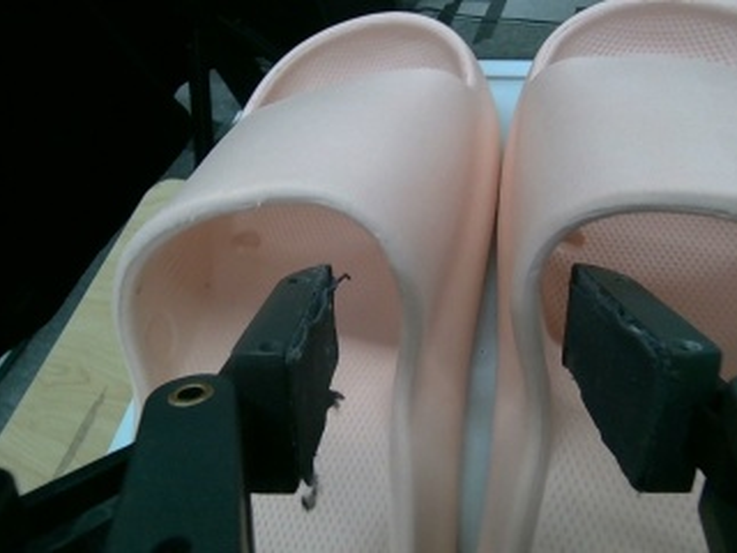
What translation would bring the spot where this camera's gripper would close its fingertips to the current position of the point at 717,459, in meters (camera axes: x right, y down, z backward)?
(0.029, 0.019, 0.047)

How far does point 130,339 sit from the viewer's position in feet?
0.471

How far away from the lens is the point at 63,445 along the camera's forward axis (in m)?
0.404

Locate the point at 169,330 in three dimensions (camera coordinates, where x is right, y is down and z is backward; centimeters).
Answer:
(-6.1, 1.7, -15.9)

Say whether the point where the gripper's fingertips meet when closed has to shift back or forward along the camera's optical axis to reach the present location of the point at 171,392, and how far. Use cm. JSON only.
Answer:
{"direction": "back", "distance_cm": 3.9}

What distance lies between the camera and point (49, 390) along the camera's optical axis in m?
0.433

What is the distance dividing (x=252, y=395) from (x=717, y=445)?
6.6 centimetres

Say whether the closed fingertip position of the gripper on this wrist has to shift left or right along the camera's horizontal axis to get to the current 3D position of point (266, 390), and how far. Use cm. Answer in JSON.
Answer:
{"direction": "left", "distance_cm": 3.4}

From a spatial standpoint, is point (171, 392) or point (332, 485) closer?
point (171, 392)

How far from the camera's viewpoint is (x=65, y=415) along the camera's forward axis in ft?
1.366

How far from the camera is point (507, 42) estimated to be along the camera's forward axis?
59.50 inches

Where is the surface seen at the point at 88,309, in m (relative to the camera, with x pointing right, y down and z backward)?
(-0.245, 0.029, -0.461)

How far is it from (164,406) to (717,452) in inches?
2.96

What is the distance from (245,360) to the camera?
0.247 feet

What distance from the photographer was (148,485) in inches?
2.25

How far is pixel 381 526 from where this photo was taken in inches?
5.84

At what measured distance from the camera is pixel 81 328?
0.453 metres

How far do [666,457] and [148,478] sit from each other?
7.0 cm

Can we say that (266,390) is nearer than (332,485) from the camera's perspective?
Yes

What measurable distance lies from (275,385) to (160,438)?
0.017 m

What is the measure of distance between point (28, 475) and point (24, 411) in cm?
5.6

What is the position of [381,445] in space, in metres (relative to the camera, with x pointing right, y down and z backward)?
(0.004, 0.053, -0.158)

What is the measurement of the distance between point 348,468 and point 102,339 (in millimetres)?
357

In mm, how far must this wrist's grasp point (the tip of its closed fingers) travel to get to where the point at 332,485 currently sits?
81
